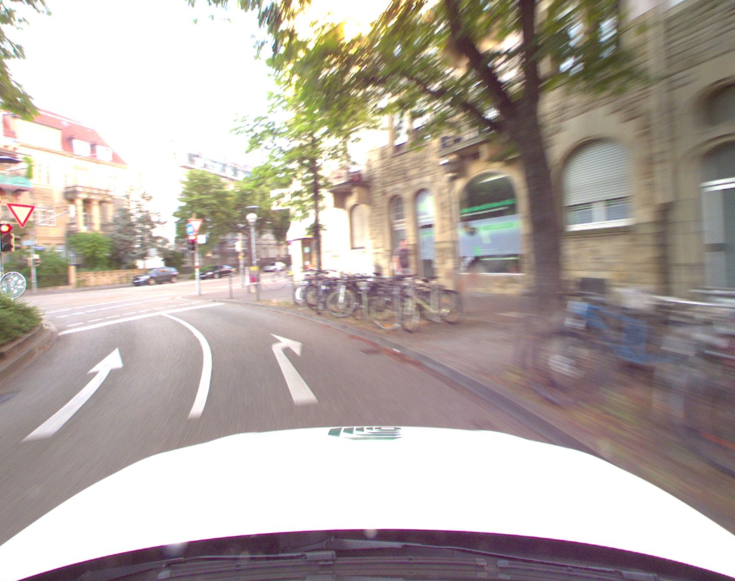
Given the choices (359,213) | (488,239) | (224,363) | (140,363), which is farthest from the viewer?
(359,213)

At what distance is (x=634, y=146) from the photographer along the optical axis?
902 centimetres

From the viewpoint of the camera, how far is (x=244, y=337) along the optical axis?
921cm

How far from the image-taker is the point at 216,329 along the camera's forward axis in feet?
34.9

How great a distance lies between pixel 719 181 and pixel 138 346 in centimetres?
1124

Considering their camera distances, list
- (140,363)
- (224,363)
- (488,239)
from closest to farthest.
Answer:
(224,363) < (140,363) < (488,239)

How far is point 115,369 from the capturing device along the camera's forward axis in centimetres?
708

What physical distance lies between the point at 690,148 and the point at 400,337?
625 centimetres

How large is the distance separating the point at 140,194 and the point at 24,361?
1764 inches

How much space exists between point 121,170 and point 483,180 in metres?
51.7

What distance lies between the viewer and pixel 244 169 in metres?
75.4

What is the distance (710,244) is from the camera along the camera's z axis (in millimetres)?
8178

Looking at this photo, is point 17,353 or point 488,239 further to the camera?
point 488,239

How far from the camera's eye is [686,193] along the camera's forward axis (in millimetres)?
8271

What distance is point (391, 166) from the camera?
17.7 meters

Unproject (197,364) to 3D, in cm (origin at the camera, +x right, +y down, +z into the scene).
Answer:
(-263, 111, 694)

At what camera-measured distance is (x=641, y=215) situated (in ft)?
29.8

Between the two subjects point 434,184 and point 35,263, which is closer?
point 434,184

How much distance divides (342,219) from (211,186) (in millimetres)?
36248

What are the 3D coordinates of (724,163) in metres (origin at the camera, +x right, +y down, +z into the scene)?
(6.25, -2.21, 7.84)

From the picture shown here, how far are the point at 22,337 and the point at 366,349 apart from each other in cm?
749

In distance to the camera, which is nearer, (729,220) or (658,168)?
(729,220)

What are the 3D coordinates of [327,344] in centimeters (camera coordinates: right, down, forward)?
(-76, 97, 830)
